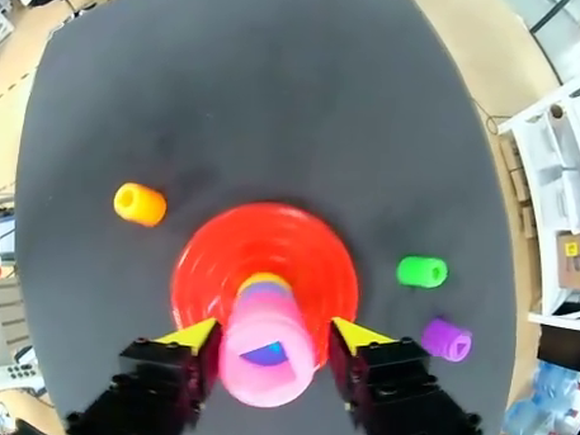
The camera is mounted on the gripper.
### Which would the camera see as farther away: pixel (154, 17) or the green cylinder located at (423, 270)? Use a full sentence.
Between the green cylinder located at (423, 270) and pixel (154, 17), the one that lies farther from the camera is pixel (154, 17).

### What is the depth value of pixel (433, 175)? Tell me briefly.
The z-distance from the camera to pixel (433, 175) is 28.0 centimetres.

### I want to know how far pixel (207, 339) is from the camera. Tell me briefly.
The depth at pixel (207, 339) is 10.0 centimetres.

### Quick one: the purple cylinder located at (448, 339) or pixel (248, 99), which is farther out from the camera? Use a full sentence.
Of the two, pixel (248, 99) and the purple cylinder located at (448, 339), the farther is pixel (248, 99).

